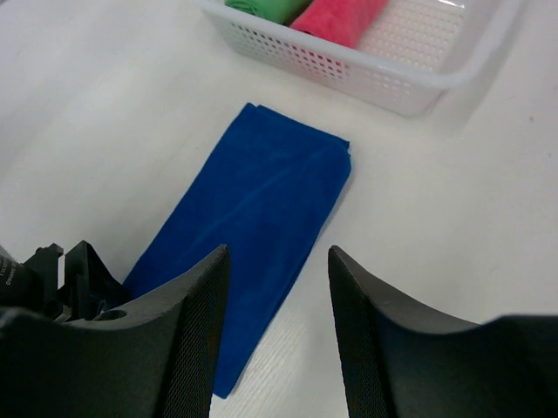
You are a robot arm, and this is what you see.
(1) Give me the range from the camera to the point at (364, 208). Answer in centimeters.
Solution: About 36.5 cm.
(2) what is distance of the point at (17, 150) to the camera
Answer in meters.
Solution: Its depth is about 0.464 m.
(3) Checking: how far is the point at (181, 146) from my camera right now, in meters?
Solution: The camera is 0.431 m from the point at (181, 146).
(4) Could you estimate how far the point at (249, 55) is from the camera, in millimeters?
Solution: Maybe 461 mm.
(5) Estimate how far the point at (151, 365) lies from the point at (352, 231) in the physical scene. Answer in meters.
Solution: It comes to 0.312 m.
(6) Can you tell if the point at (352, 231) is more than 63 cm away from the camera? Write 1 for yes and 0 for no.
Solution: 0
